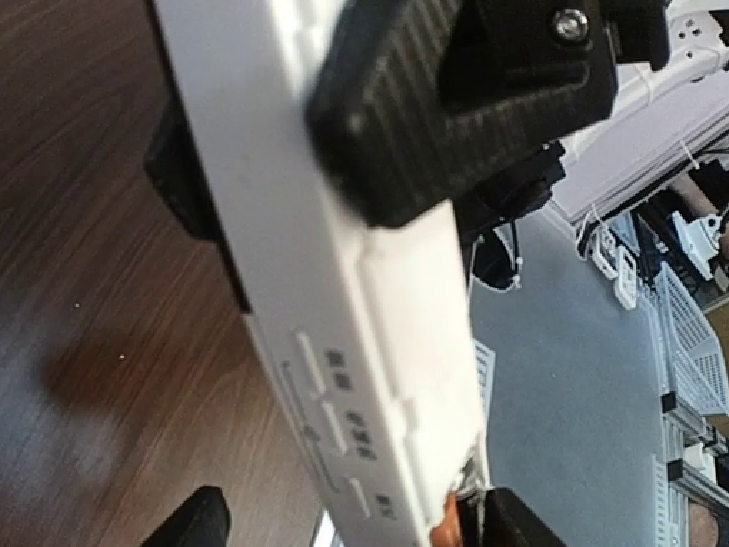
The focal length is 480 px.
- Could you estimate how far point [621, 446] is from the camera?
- 0.505 meters
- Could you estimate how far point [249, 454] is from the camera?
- 0.275 meters
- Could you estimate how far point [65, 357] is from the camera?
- 0.236 meters
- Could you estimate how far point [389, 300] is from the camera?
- 0.055 meters
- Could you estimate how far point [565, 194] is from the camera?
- 0.680 meters
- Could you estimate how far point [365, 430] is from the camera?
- 0.061 meters
